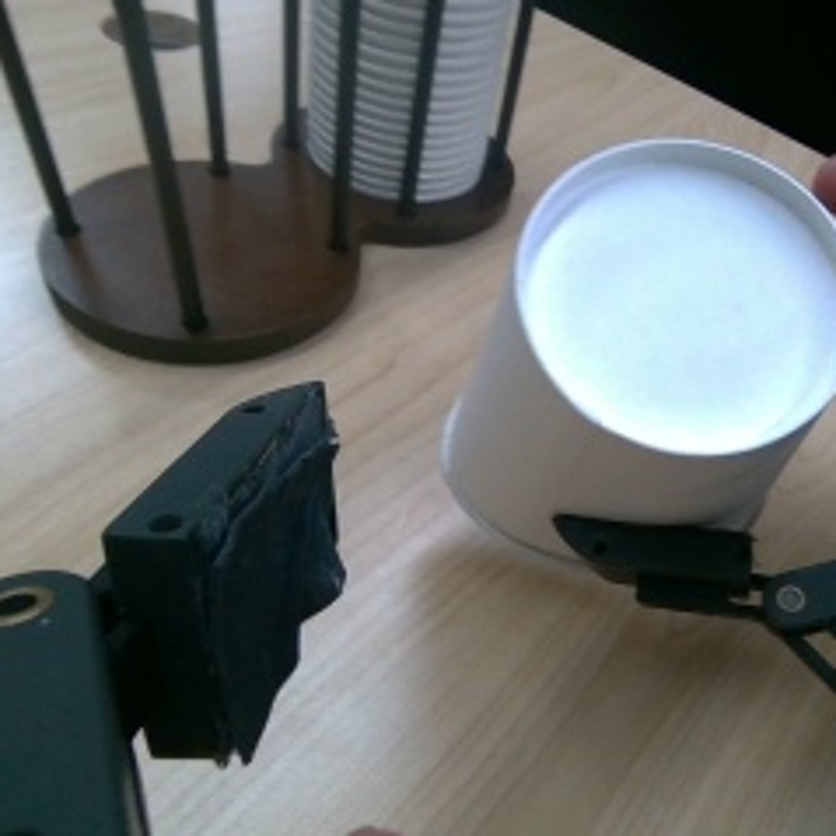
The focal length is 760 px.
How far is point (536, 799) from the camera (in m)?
0.178
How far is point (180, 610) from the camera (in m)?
0.070
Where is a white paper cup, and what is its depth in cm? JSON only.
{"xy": [673, 341], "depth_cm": 12.3}
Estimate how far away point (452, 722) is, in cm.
18.7
